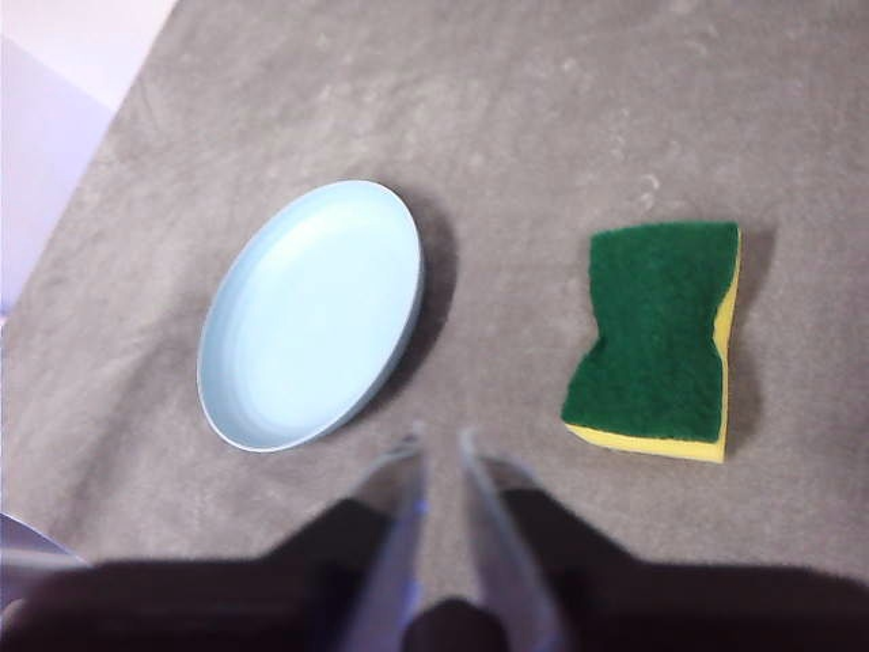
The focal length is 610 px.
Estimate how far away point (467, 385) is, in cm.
34.9
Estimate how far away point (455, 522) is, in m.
0.319
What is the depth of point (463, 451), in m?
0.333
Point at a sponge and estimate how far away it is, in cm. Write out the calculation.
Position in the image: (646, 393)
Edge pixels: (641, 451), (660, 225)
Apparent span = √((660 − 641)² + (451 − 225)²) = 227 px
True span ≈ 10.2 cm
Depth = focal length × true span ÷ apparent span = 610 × 10.2 ÷ 227 = 27.4 cm
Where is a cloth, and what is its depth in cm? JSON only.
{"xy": [530, 128], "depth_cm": 40.1}
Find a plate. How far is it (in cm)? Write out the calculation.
Position in the image: (315, 309)
Edge pixels: (225, 438), (397, 197)
Apparent span = √((397 − 225)² + (438 − 197)²) = 296 px
True span ≈ 19.4 cm
Depth = focal length × true span ÷ apparent span = 610 × 19.4 ÷ 296 = 40.0 cm
